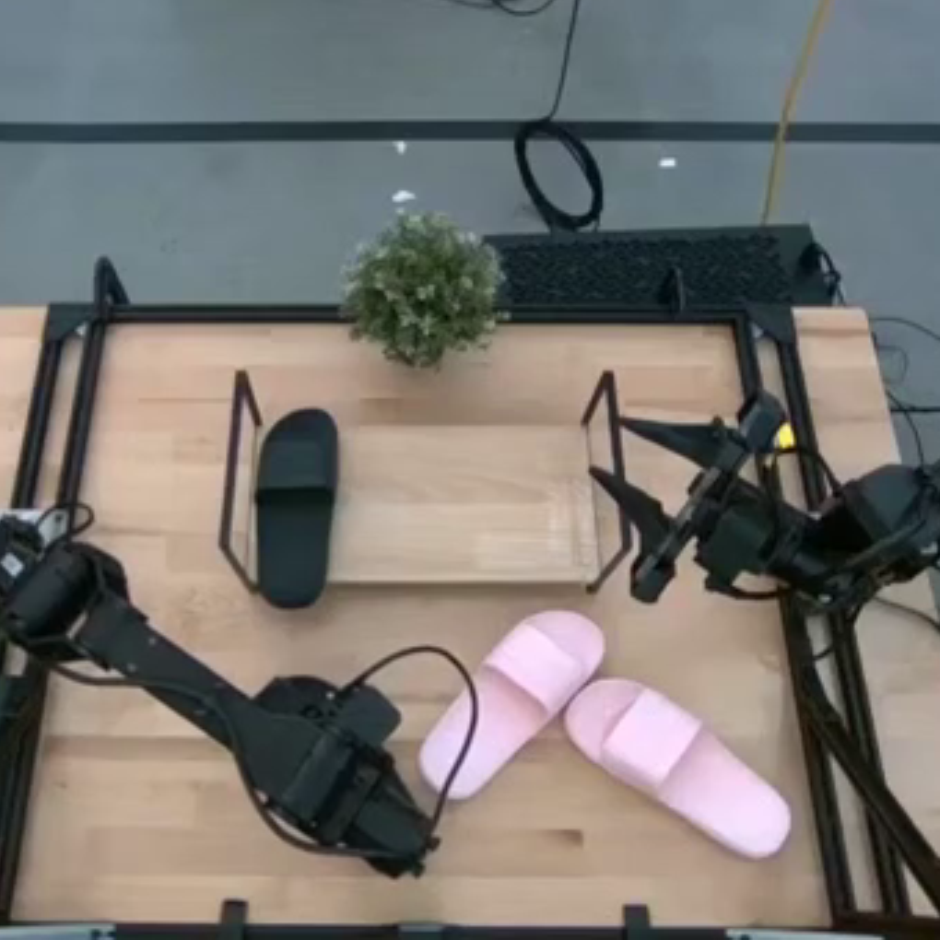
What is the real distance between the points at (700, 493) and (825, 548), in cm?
9.5
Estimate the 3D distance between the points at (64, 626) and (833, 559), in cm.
58.8
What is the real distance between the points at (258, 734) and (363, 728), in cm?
17.2
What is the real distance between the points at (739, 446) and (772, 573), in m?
0.10
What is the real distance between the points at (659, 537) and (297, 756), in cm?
31.3
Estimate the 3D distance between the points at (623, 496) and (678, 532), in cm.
5.3
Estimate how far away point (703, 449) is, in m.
0.64
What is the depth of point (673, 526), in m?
0.67
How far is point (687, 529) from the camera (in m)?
0.67
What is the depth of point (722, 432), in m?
0.64
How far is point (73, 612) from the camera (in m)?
0.70
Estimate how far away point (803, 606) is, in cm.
69.0
